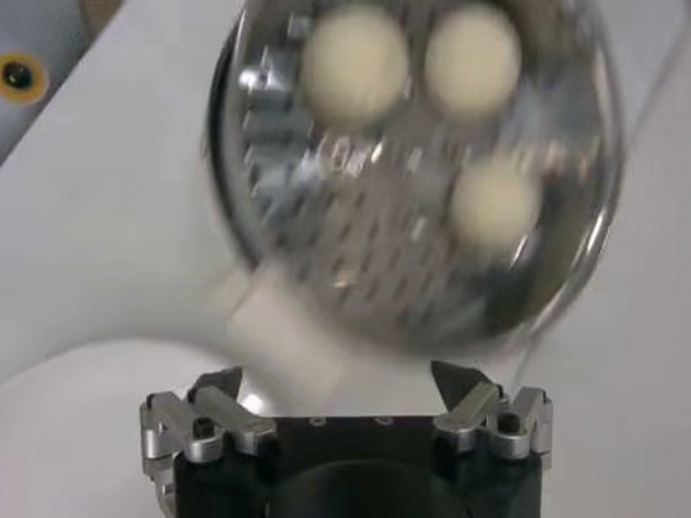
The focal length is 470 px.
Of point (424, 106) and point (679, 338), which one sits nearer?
point (424, 106)

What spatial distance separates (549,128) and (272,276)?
276 millimetres

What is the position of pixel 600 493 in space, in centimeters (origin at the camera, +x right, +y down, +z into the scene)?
(24.8, 22.9, 45.9)

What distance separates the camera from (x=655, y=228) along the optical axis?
596 mm

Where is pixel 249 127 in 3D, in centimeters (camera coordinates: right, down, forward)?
(-6.5, -8.9, 31.3)

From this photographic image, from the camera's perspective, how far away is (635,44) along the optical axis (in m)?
0.684

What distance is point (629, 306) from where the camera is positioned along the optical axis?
56.2cm

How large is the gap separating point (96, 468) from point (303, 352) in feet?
0.871

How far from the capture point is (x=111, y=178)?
41.0 centimetres

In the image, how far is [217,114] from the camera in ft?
0.954

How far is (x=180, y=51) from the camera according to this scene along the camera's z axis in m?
0.436

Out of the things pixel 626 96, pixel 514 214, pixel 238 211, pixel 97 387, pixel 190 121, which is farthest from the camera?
pixel 626 96

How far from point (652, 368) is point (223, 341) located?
1.467 feet

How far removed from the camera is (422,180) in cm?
37.0

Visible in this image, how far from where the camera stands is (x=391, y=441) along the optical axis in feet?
0.502

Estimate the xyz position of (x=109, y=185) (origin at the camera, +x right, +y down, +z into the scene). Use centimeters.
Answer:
(-21.5, -6.7, 40.9)

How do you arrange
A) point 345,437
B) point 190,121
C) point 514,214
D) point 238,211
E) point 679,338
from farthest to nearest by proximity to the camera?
1. point 679,338
2. point 190,121
3. point 514,214
4. point 238,211
5. point 345,437

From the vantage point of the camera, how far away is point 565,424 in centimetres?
53.2

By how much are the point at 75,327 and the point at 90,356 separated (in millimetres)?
39

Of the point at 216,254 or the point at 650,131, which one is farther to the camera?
the point at 650,131

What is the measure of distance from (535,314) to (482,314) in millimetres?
48

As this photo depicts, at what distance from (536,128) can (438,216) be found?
11.8 cm
